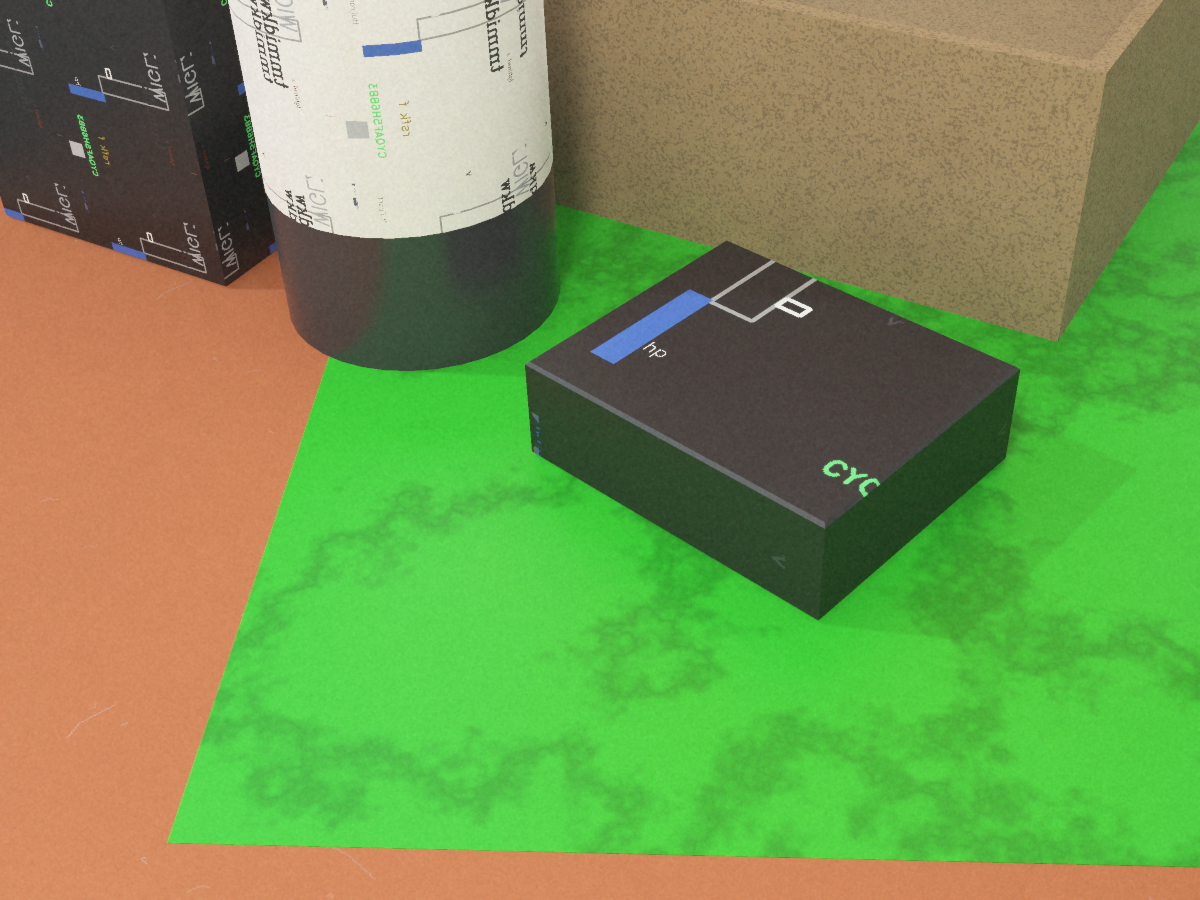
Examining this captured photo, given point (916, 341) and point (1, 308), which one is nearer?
point (916, 341)

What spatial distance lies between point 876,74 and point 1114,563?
0.136 m

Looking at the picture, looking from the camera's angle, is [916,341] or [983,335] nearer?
[916,341]

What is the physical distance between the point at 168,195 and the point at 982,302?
0.224 metres

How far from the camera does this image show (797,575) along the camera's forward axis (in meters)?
0.320

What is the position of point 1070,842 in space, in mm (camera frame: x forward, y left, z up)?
(278, -85, -71)

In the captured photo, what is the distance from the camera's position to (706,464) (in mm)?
324

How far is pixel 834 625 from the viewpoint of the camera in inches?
12.70

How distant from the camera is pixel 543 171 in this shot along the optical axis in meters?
0.393

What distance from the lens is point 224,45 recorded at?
1.332 ft

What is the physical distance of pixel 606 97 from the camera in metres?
0.433

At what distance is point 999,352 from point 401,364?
0.155 m

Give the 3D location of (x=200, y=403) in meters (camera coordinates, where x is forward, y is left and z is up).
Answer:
(0.393, 0.102, 0.012)

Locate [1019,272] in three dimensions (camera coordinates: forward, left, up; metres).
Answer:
(0.394, -0.108, 0.046)

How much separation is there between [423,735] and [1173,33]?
0.273m

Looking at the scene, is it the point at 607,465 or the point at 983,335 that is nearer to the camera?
the point at 607,465

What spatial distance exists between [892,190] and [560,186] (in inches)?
4.23

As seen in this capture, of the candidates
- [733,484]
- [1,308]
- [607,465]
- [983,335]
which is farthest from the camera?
[1,308]

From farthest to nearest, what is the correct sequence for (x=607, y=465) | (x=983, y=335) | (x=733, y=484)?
1. (x=983, y=335)
2. (x=607, y=465)
3. (x=733, y=484)

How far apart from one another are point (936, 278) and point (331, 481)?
0.552ft

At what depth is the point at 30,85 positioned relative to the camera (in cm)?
42.9

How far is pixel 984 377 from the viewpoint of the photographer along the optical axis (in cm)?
34.3

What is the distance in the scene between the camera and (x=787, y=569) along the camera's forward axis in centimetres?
32.2
